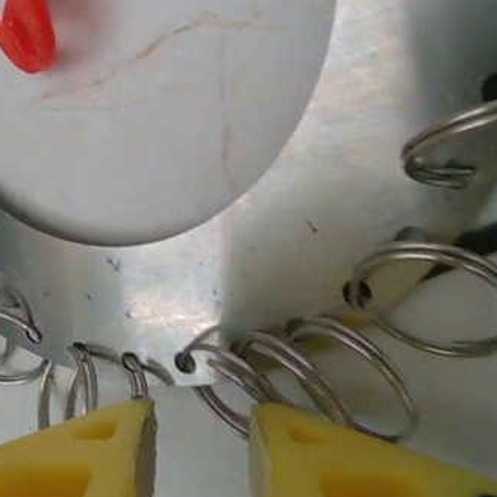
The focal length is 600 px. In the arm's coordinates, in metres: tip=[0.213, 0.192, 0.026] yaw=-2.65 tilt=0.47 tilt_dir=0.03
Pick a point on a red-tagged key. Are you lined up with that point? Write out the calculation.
Red-tagged key: at (20, 31)
Where the gripper would land: (229, 393)
Offset right in the picture ≈ -0.038 m
Offset up in the picture ≈ 0.061 m
Picture right, in the arm's axes = (cos(yaw), sin(yaw)) = (cos(-2.65), sin(-2.65)) = (-0.882, -0.472)
Picture up, in the arm's axes = (-sin(yaw), cos(yaw)) = (0.472, -0.882)
Move = offset right × picture right + offset up × picture up = -0.038 × (-0.882, -0.472) + 0.061 × (0.472, -0.882) = (0.062, -0.036) m
Goal = tip + move = (0.213, 0.192) + (0.062, -0.036) = (0.275, 0.156) m
Length of the move = √(0.062² + (-0.036)²) = 0.072 m
Lined up (within 0.02 m)? 0.072 ≥ 0.02, so no
